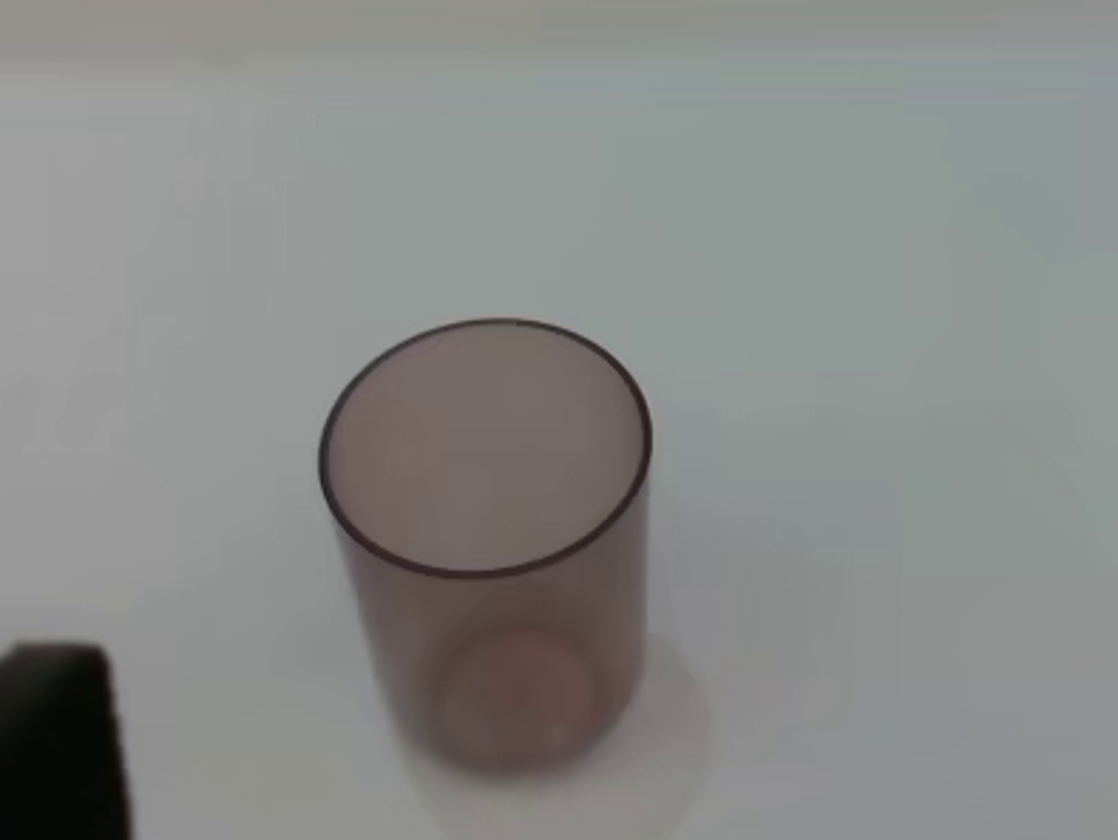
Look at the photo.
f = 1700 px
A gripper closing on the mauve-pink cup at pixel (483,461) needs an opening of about 64 millimetres.
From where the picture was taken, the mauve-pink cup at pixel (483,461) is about 398 millimetres away.
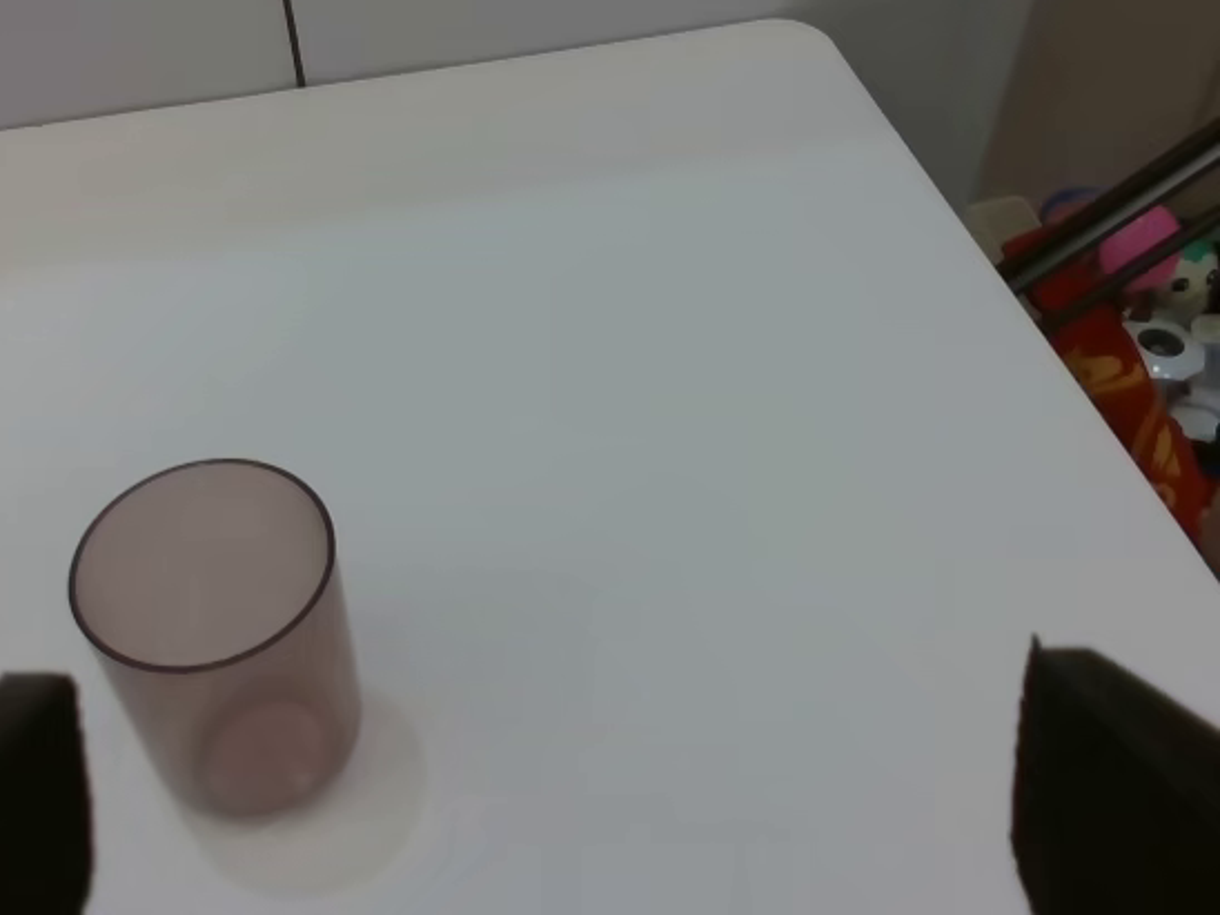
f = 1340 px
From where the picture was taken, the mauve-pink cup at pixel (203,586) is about 396 millimetres away.
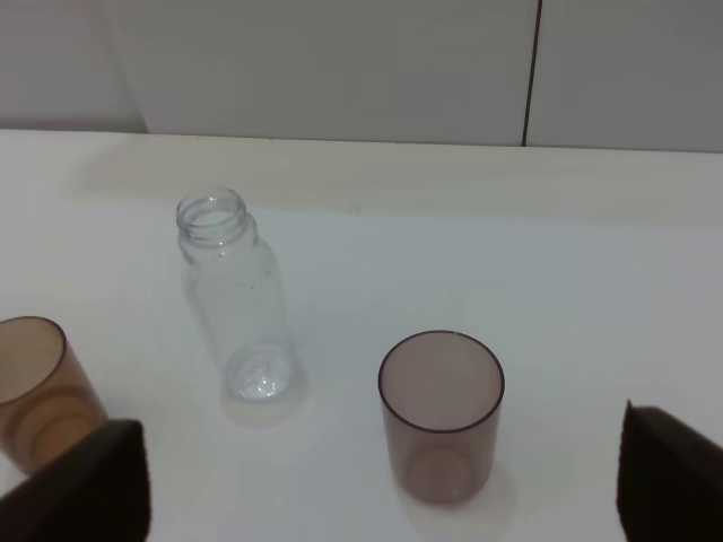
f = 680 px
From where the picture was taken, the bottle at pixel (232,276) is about 408 millimetres away.
